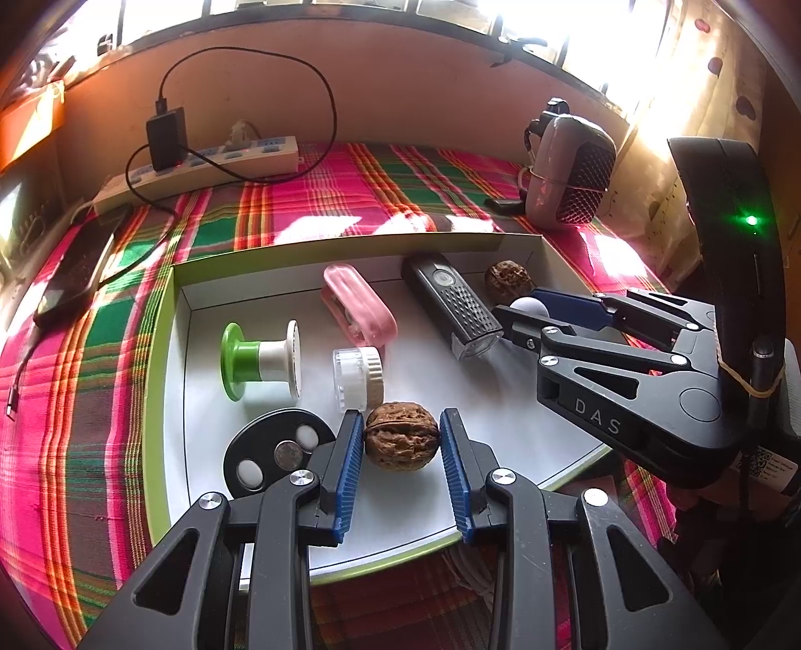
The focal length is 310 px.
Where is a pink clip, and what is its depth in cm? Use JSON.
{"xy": [360, 312], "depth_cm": 14.2}
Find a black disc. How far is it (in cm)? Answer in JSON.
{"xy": [251, 466], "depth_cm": 9.0}
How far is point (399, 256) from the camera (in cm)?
17.8
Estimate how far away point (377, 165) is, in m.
0.327
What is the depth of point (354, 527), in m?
0.104
